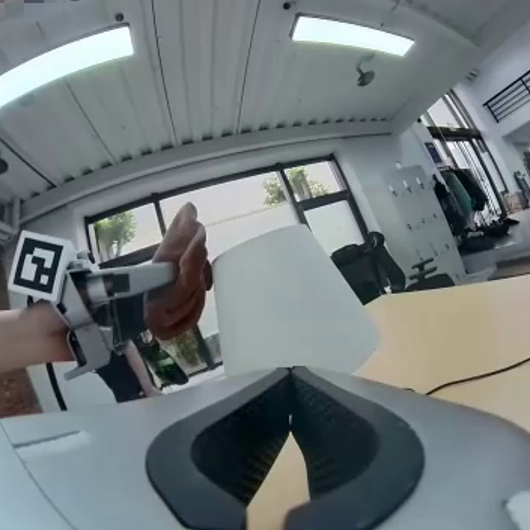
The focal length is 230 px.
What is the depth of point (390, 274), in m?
2.081
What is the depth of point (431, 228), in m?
2.595
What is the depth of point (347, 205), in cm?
313.3
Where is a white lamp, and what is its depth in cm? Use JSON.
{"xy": [289, 309], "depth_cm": 22.2}
